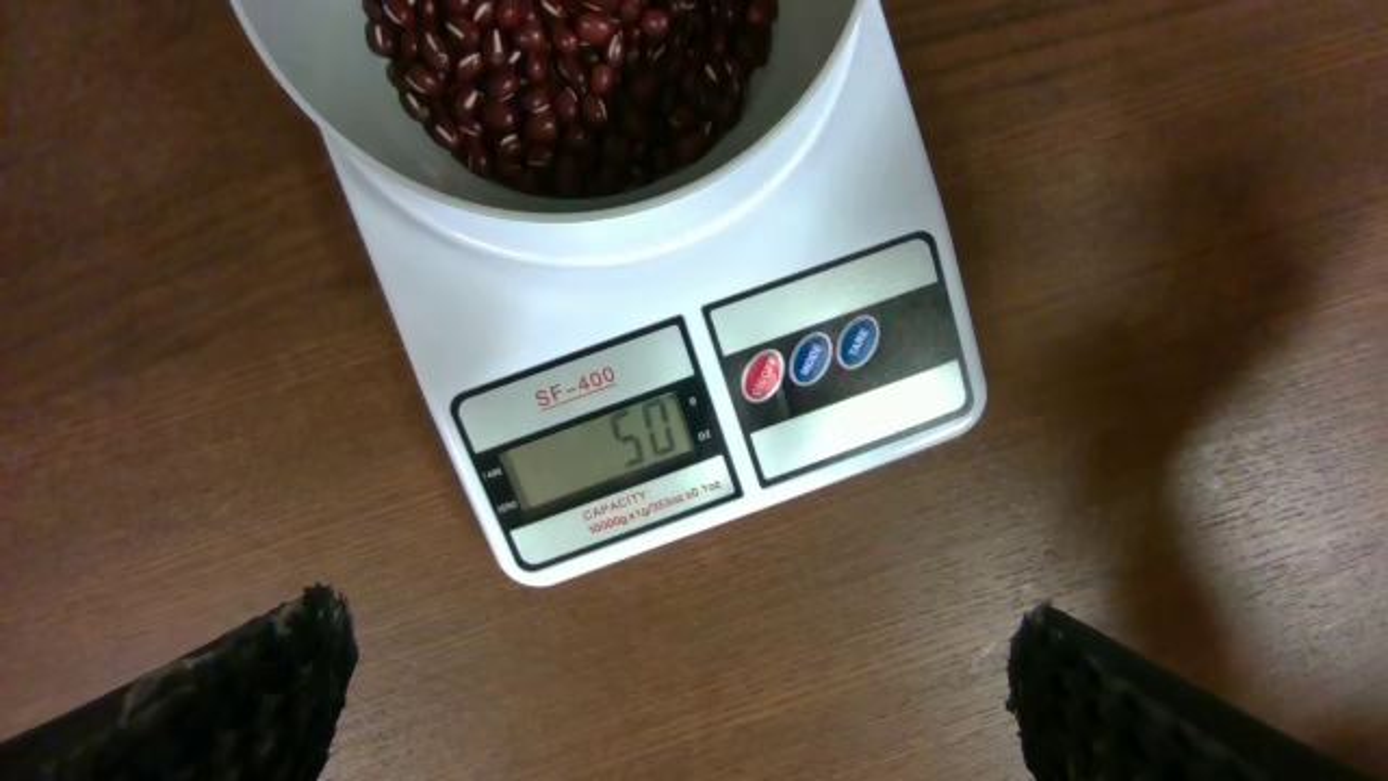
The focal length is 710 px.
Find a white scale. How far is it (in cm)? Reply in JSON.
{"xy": [662, 391], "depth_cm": 19.9}
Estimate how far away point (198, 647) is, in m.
0.216
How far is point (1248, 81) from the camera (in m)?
0.224
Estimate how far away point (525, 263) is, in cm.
18.8
